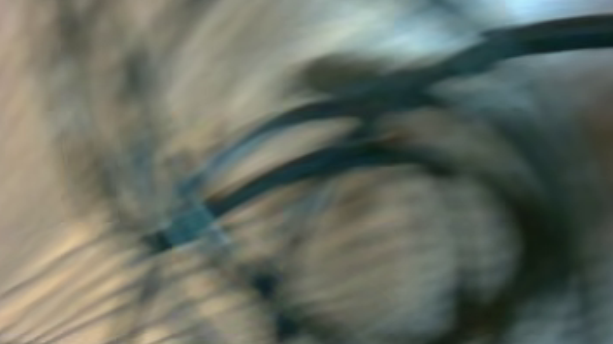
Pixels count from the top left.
(1) What's the distance to point (x=290, y=273) from the camera position in millimetres? No need to be exact.
Solution: about 164 mm
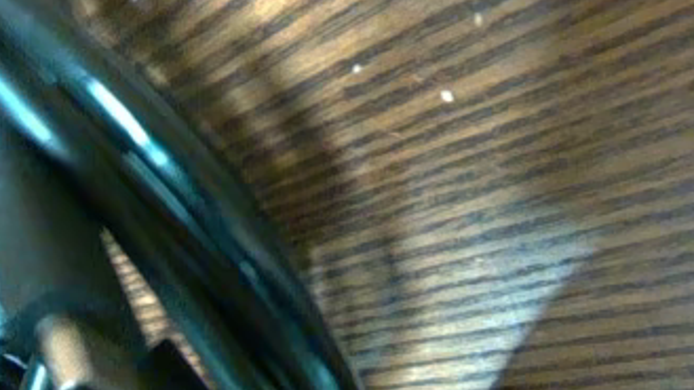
(2) What's the distance to point (x=393, y=85) from the camera position in millimetres? No need to be exact.
Solution: about 75 mm
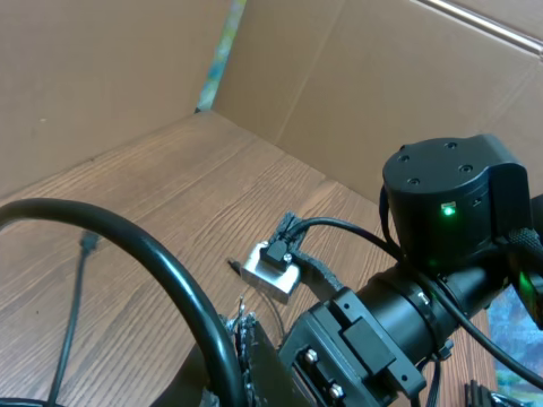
(3) What's the distance to point (x=511, y=179) from the camera position in millimetres? No need to be exact.
Solution: about 209 mm
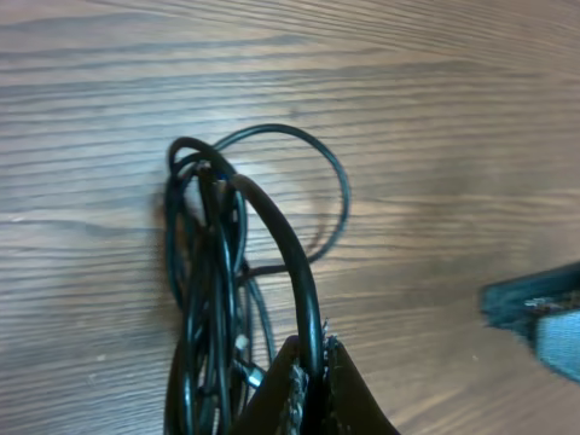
(4) What's the distance to point (x=394, y=151) from the camera position in millimetres? No need to be exact.
Solution: about 307 mm
